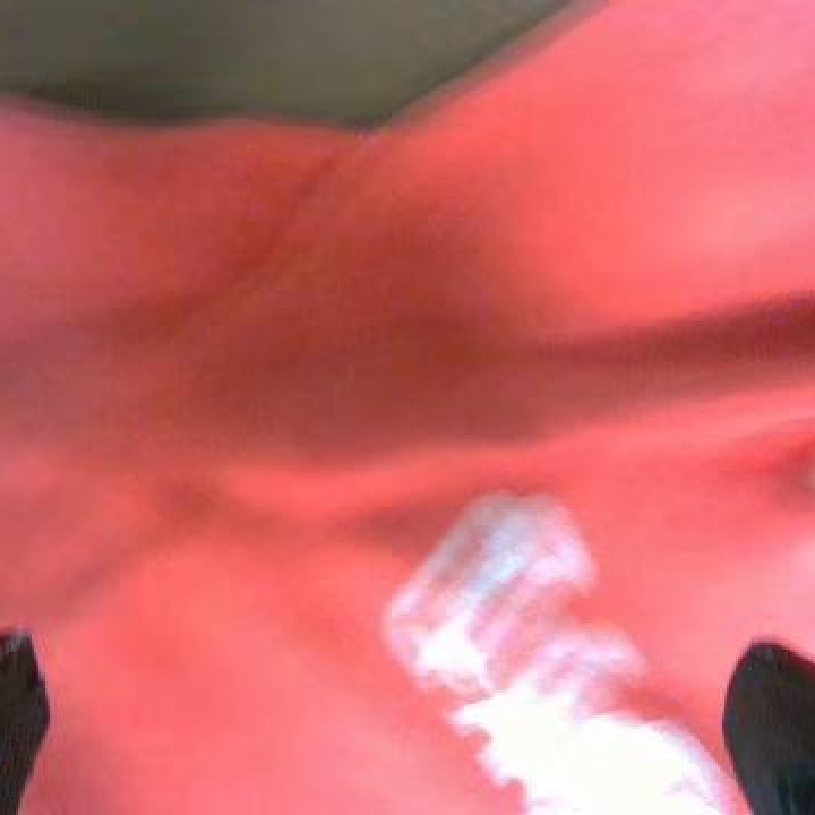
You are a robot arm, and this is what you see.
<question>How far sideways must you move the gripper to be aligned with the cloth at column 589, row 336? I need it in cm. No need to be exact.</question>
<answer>5 centimeters right</answer>
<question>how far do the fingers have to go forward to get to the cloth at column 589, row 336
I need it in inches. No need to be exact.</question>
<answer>3 inches</answer>
